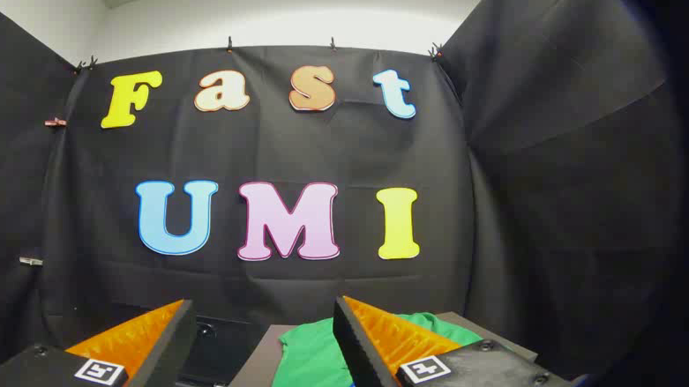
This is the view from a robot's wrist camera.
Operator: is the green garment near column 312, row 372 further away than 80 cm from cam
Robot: No.
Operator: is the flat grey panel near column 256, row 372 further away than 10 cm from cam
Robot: Yes.
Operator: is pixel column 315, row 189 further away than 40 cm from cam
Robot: Yes.
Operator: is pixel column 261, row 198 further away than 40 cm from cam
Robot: Yes.
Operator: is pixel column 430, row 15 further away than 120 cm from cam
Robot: Yes.
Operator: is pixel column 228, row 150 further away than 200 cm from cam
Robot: No.
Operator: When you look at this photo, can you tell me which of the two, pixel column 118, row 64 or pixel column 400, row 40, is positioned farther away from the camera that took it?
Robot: pixel column 400, row 40
